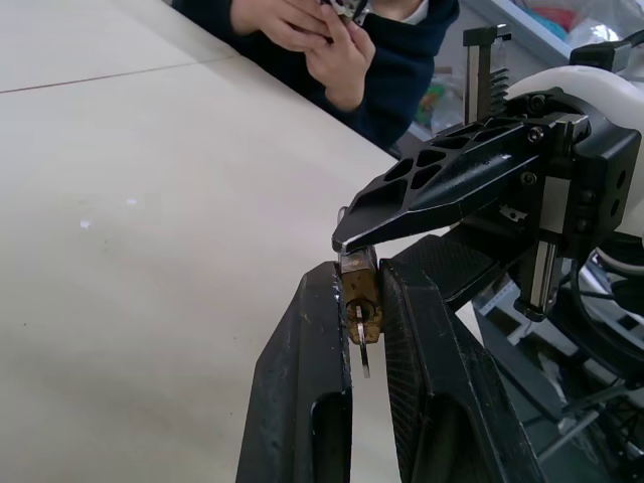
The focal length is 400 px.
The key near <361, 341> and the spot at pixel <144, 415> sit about 9.3 centimetres from each other.
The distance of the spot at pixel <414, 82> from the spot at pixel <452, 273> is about 59.5 centimetres.
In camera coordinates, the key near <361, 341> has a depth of 9.9 centimetres.
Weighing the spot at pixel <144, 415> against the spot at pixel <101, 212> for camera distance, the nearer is the spot at pixel <144, 415>.
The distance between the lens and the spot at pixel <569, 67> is 12.9 centimetres.
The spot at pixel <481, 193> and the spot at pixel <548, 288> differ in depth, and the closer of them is the spot at pixel <481, 193>.
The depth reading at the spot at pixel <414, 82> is 65.2 centimetres.
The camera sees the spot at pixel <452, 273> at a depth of 13.6 centimetres.
